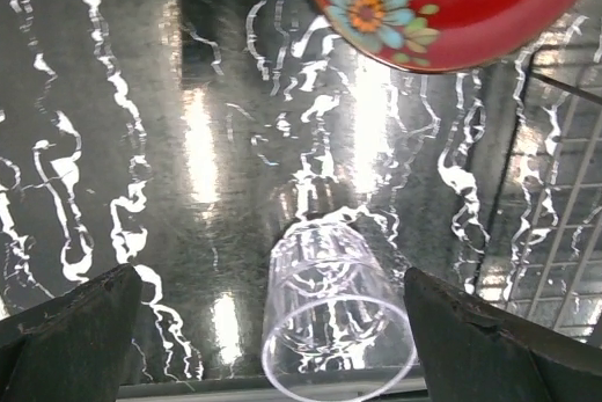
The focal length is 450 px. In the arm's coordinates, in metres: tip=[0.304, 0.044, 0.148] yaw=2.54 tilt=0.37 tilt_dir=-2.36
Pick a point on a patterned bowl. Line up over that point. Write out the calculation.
Patterned bowl: at (430, 4)
Where the gripper would land: (261, 136)
Offset right in the image ≈ 0.086 m
Offset up in the image ≈ 0.074 m
Image right, in the arm's axes = (cos(yaw), sin(yaw)) = (cos(2.54), sin(2.54)) = (-0.824, 0.566)
Image up, in the arm's axes = (-sin(yaw), cos(yaw)) = (-0.566, -0.824)
Move = offset right × image right + offset up × image up = 0.086 × (-0.824, 0.566) + 0.074 × (-0.566, -0.824) = (-0.113, -0.012) m
New position = tip + move = (0.304, 0.044) + (-0.113, -0.012) = (0.191, 0.032) m
Distance to move = √((-0.113)² + (-0.012)²) = 0.114 m
Lined up already (within 0.02 m)? 0.114 ≥ 0.02, so no
